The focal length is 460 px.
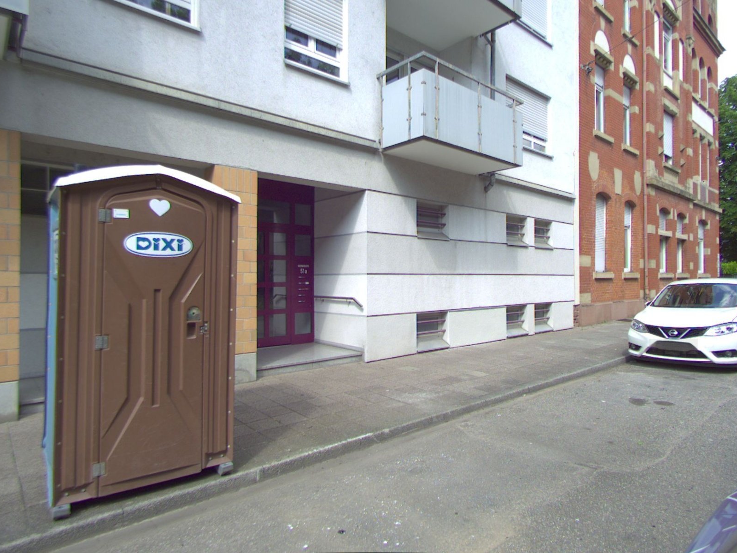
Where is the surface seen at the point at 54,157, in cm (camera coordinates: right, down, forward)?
(-404, -147, 593)

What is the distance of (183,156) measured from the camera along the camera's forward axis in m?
5.71

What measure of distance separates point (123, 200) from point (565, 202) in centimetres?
1163

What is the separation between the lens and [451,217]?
9115 millimetres

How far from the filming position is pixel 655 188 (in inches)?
634

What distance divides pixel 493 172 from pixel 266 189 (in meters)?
4.78

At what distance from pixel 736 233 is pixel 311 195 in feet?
145

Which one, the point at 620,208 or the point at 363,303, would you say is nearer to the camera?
the point at 363,303

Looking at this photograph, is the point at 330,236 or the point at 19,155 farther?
the point at 330,236

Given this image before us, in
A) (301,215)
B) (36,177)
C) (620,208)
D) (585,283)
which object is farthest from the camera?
(620,208)

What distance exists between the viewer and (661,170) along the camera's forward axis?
1674cm

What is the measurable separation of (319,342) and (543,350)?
4.29 metres

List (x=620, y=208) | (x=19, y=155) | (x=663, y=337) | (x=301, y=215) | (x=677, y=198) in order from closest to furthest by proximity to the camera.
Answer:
(x=19, y=155), (x=663, y=337), (x=301, y=215), (x=620, y=208), (x=677, y=198)

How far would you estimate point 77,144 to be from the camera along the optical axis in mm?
5114

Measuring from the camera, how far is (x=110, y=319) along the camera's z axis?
3.00 meters

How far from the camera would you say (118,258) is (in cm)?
303

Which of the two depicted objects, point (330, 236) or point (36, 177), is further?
point (330, 236)

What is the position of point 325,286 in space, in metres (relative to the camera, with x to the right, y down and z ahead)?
(-0.79, 0.17, 8.58)

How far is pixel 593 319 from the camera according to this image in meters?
13.0

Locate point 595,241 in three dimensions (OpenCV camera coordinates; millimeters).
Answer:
(6656, -991, 13315)

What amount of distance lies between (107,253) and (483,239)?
316 inches

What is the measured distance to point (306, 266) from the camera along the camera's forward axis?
28.5 feet

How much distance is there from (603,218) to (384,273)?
9.68m
